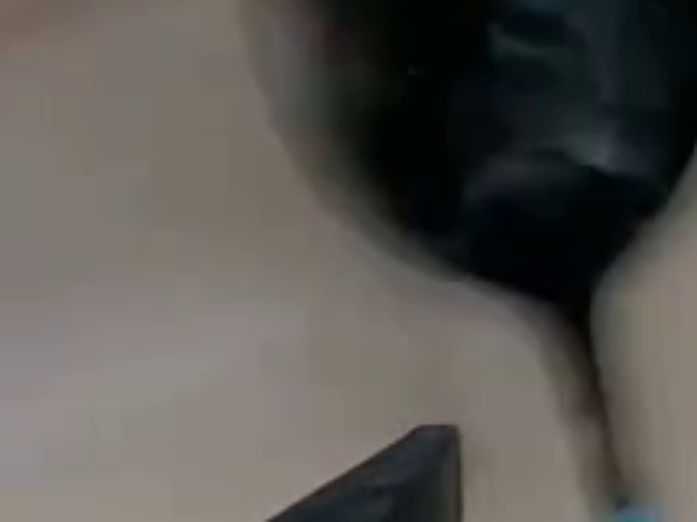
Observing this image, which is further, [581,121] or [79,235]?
[79,235]

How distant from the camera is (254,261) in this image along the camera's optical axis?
0.355ft

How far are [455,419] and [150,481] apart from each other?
34 millimetres

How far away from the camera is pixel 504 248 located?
0.317 ft

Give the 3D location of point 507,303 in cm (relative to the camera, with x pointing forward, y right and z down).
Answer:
(10.9, 1.6, 0.4)

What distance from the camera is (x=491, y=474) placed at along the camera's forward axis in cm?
12.0

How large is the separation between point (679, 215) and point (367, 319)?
3.4 centimetres

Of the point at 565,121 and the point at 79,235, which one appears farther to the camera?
the point at 79,235

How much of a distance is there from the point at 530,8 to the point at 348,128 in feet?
0.068

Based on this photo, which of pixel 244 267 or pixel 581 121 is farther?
pixel 244 267

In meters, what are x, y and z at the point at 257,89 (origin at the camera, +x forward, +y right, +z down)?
(0.100, -0.007, -0.015)

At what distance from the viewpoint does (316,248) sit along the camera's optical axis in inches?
4.22

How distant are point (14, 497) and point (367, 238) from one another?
5.0cm

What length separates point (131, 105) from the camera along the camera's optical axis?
10.2 centimetres

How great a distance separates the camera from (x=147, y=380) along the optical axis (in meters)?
0.116

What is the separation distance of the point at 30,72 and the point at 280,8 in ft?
0.073

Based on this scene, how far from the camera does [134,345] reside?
114 millimetres

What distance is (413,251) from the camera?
4.18 inches

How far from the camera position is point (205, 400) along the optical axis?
0.383 feet

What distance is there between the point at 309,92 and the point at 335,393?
3.4 centimetres

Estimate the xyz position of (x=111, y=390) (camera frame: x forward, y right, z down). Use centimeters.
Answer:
(11.7, -2.3, 1.3)
